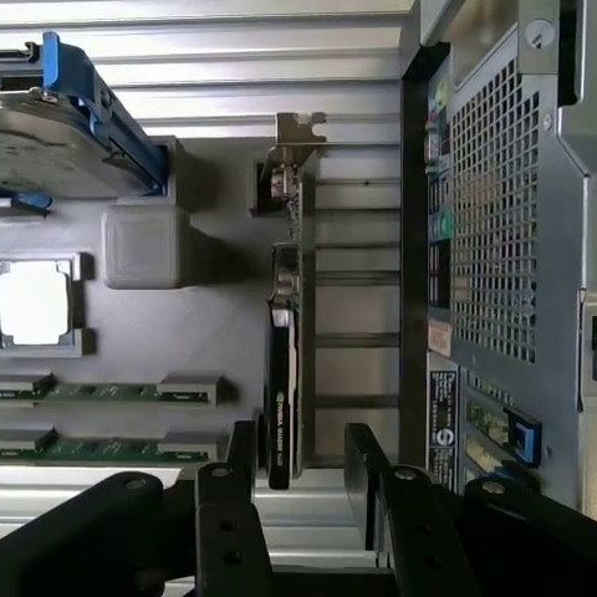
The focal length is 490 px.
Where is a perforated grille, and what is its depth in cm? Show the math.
Pixel: (495, 129)
Endpoints: (495, 77), (495, 351)
Size in pixels = 351 − 77 = 274 px
Actual size ≈ 11.1 cm
Distance from the camera = focal length × actual size ÷ size in pixels = 490 × 11.1 ÷ 274 = 19.9 cm
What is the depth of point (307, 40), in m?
0.306
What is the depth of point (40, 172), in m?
0.240
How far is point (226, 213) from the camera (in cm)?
30.5
